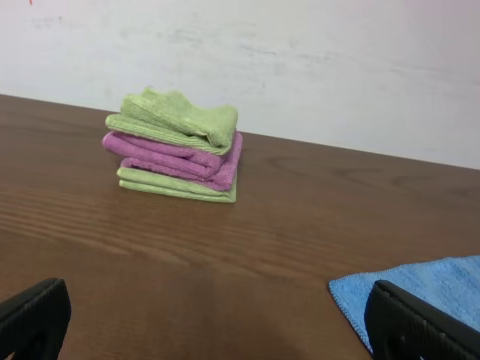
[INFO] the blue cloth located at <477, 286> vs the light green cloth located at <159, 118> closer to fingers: The light green cloth
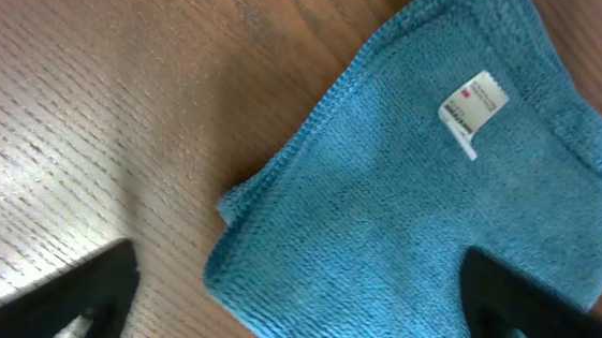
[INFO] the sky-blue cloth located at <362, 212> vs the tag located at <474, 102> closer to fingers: The sky-blue cloth
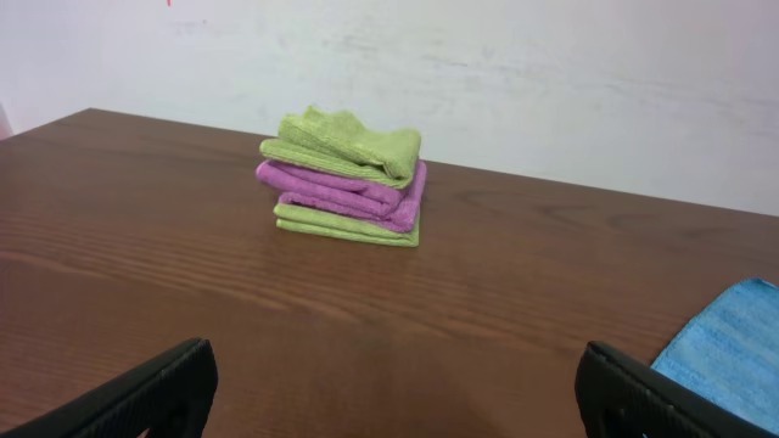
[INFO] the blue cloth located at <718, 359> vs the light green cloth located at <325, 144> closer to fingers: The light green cloth
